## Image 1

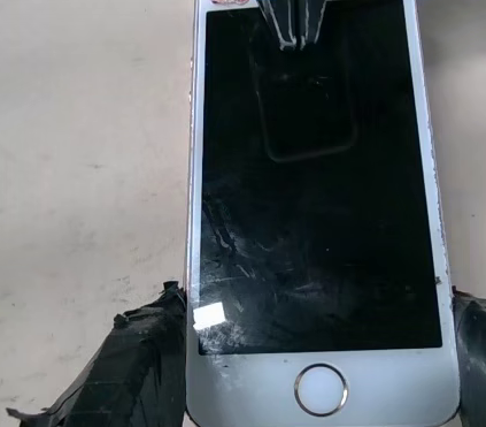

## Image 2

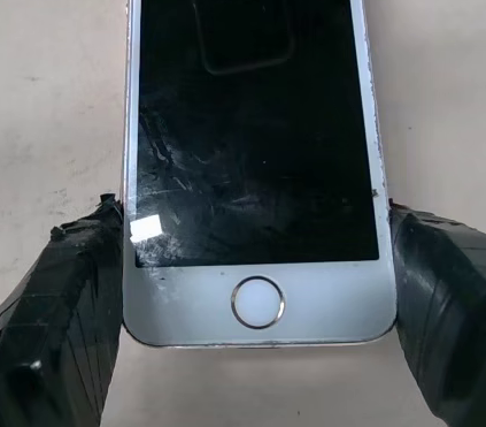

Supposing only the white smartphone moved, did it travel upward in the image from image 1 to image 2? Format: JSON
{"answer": "yes"}
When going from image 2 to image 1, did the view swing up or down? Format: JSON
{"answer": "up"}
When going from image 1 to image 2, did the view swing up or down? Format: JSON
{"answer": "down"}
